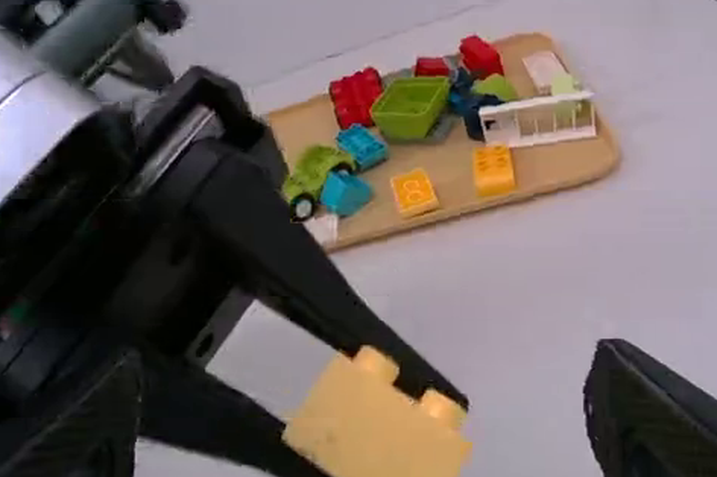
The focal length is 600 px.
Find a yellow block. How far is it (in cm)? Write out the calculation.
Position in the image: (492, 164)
Edge pixels: (474, 173), (512, 167)
Size in the image = √((512 - 474)² + (173 - 167)²) = 38 px
True size ≈ 3.1 cm
Distance from the camera = focal length · true size / size in the image = 600 · 3.1 / 38 = 48.9 cm
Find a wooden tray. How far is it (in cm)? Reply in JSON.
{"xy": [547, 169], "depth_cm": 50.7}
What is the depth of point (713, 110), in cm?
50.2
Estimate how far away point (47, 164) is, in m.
0.091
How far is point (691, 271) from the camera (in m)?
0.387
